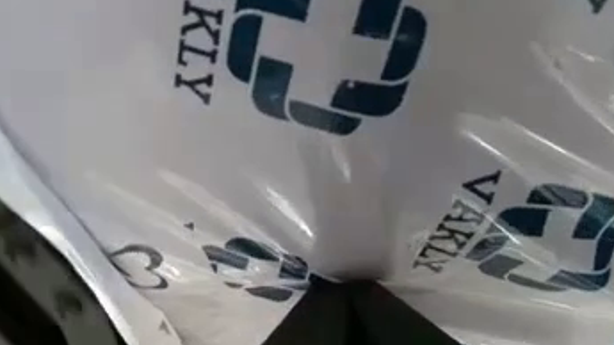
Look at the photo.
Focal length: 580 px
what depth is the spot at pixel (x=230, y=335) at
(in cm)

11.7

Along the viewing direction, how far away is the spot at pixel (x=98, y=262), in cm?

11.1

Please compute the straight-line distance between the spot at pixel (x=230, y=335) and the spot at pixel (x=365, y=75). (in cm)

6.0

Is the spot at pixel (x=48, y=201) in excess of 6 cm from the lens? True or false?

True

